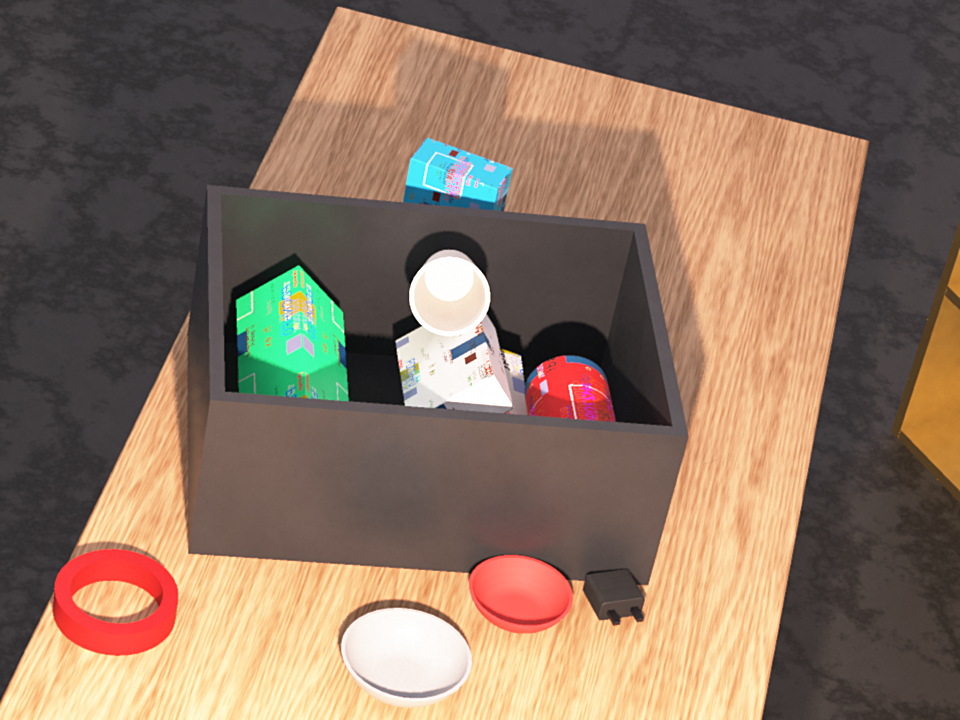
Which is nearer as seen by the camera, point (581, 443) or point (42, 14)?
point (581, 443)

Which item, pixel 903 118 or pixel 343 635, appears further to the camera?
pixel 903 118

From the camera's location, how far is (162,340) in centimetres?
383.3

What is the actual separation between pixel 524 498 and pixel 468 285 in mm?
249

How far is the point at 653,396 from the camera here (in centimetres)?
260.4

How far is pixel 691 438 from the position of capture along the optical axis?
9.151ft

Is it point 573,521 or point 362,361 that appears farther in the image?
point 362,361

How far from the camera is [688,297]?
9.716 ft

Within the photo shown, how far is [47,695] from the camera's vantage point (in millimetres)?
2399

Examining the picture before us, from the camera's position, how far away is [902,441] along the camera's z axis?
3.92m

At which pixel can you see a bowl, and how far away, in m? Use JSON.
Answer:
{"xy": [406, 657], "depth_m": 2.494}

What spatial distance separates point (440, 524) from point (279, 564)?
141 millimetres

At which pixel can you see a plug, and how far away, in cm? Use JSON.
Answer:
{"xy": [614, 596], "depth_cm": 256.9}

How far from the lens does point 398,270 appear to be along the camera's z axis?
274.4 cm

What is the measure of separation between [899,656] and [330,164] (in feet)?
3.34

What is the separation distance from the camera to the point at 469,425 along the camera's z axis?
98.00 inches

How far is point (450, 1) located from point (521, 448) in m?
2.17

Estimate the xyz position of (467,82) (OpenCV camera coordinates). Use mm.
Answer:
(-13, -294, 3198)

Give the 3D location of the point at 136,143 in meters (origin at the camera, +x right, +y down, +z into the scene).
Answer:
(-0.474, -0.299, 4.161)
